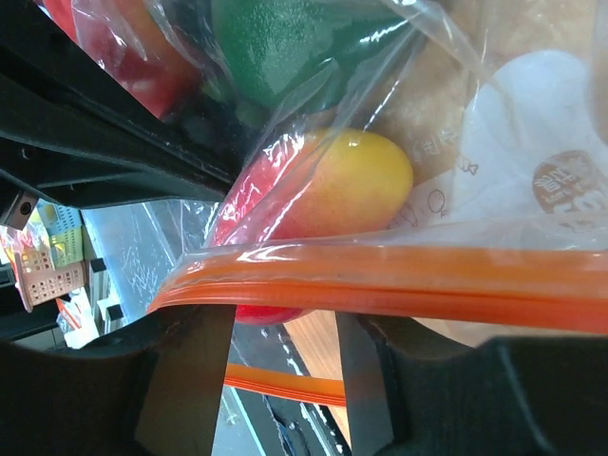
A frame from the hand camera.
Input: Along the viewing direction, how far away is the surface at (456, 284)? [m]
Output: 0.080 metres
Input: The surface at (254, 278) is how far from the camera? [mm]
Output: 100 millimetres
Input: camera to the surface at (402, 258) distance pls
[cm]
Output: 9.0 centimetres
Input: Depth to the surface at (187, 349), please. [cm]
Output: 8.5 centimetres
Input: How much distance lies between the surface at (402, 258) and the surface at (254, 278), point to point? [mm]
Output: 39 millimetres
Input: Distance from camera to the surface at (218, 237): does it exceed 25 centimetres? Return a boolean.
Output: false
